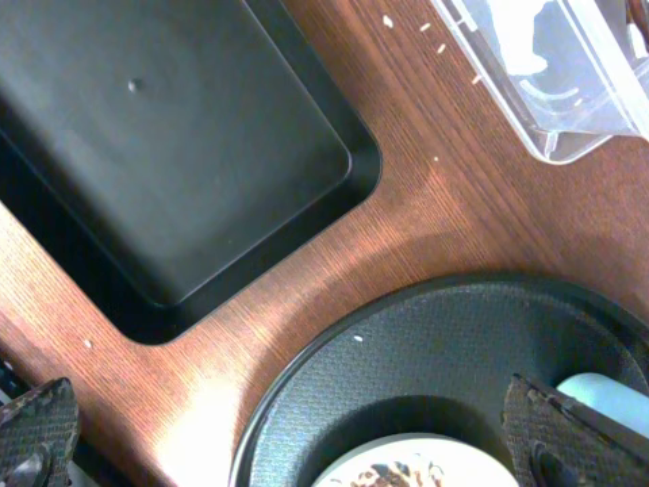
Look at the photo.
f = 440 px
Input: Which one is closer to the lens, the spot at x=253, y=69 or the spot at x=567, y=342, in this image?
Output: The spot at x=253, y=69.
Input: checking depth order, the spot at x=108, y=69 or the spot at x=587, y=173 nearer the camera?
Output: The spot at x=108, y=69.
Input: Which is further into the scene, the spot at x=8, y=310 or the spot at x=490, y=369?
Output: The spot at x=490, y=369.
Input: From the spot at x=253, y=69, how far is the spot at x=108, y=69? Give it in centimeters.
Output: 8.9 cm.
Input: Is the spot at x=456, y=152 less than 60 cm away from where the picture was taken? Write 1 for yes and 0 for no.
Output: 1
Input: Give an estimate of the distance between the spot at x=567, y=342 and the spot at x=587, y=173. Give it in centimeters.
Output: 12.7 cm.
